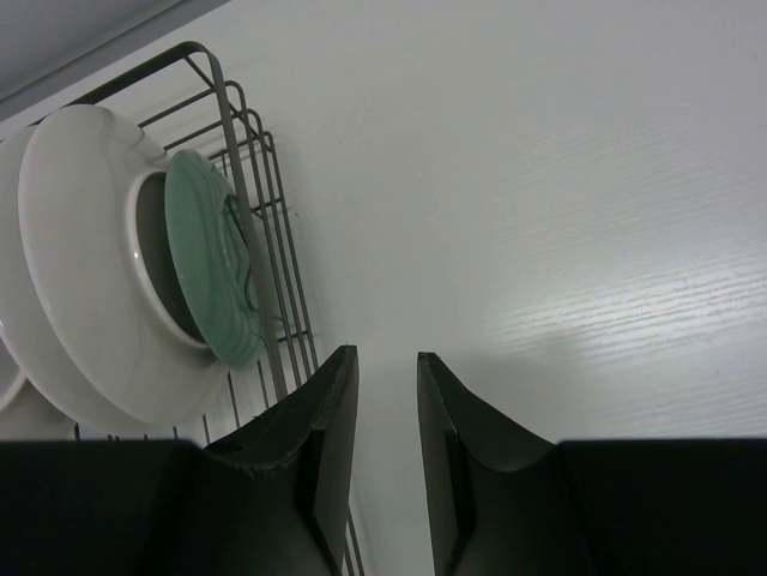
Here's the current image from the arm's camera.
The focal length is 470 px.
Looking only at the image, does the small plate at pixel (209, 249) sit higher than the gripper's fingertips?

Yep

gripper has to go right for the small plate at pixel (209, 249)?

Nope

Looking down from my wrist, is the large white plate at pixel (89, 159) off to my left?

Yep

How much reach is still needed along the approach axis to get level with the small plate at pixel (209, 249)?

~4.7 inches

